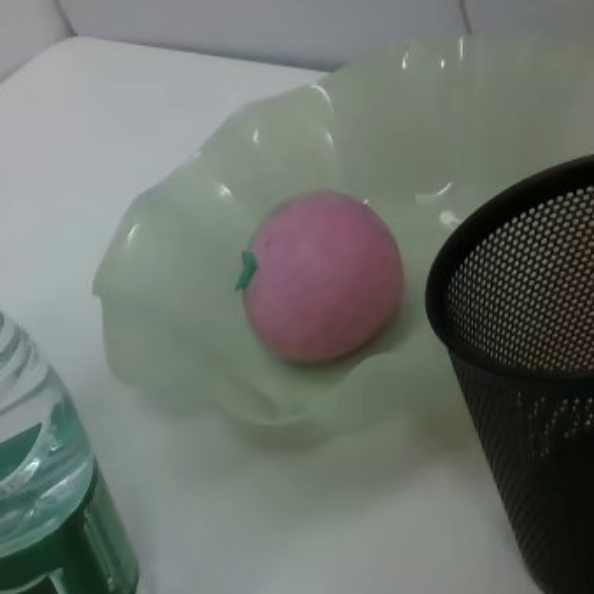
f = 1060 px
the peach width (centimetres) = 6
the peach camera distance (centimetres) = 39
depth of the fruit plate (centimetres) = 44
